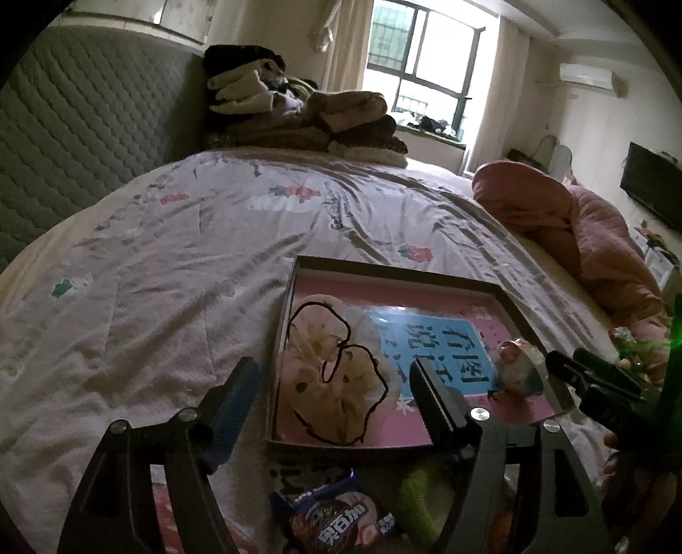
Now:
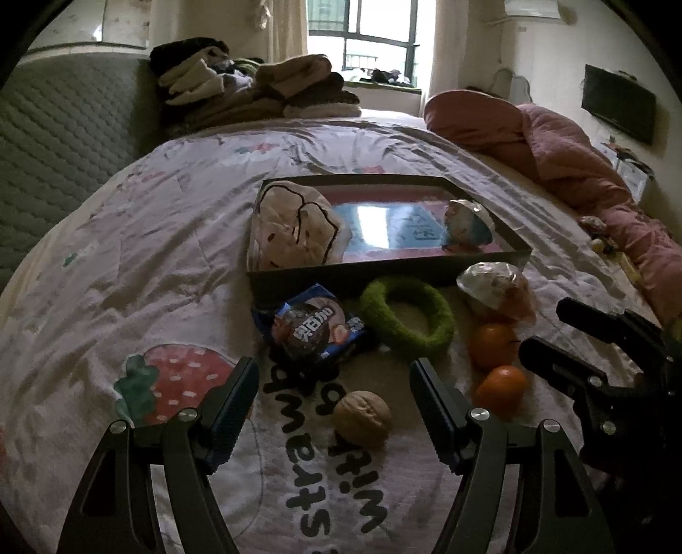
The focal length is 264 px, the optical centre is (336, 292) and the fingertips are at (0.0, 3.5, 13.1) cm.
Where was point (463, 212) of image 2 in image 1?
[522, 361]
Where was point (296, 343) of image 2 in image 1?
[320, 545]
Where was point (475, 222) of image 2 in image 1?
[531, 375]
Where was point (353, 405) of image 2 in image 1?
out of view
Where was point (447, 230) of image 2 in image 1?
[496, 369]
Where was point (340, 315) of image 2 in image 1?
[373, 513]
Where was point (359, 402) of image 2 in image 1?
out of view
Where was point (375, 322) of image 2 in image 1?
[408, 524]
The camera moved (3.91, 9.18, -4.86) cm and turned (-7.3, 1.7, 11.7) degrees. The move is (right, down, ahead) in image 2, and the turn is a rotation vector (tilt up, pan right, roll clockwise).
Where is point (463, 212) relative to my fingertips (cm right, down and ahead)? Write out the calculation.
Match in image 1: (522, 361)
Lens distortion: too large to triangulate
Depth ~ 25.6 cm
Right of the camera ~ 13.9 cm
Down from the camera ~ -8.8 cm
Offset = (right, down, depth) - fingertips = (13.9, -8.8, 25.6) - (0.0, 3.5, 13.1) = (13.9, -12.3, 12.5) cm
If I closed now, would that point be between the fingertips? no
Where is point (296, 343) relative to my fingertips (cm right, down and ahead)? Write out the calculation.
Match in image 1: (320, 545)
Lens distortion: too large to triangulate
Depth ~ 15.7 cm
Right of the camera = (x - centre x) * depth / focal length = (296 - 336) * 15.7 / 264 = -2.4 cm
Down from the camera = (y - centre y) * depth / focal length = (343 - 292) * 15.7 / 264 = 3.0 cm
Offset = (right, down, depth) - fingertips = (-2.4, 3.0, 15.7) - (0.0, 3.5, 13.1) = (-2.4, -0.5, 2.6) cm
If I closed now, would that point be between the fingertips? no
